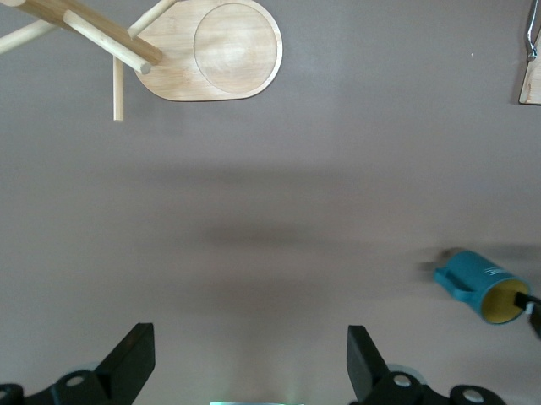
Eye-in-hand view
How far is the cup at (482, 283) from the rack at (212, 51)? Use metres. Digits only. 0.51
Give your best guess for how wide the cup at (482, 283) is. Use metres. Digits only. 0.07
